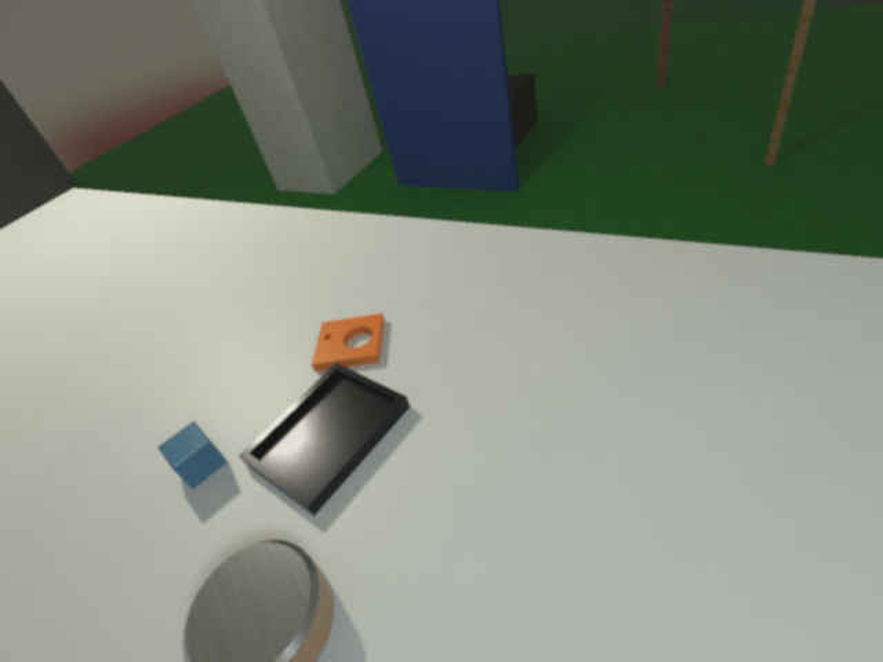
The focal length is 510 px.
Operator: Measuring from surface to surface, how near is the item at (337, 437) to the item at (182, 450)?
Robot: ~1.8 cm
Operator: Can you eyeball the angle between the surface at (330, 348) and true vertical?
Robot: ~90°
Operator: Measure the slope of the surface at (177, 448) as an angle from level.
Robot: ~0°
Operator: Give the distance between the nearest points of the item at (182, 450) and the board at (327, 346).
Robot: ~10.9 cm
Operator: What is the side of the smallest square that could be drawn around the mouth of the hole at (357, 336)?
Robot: ~3.1 cm
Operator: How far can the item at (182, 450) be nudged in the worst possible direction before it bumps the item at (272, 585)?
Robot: ~10.3 cm
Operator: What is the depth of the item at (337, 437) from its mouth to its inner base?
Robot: ~0.8 cm
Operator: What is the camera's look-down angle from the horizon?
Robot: ~41°
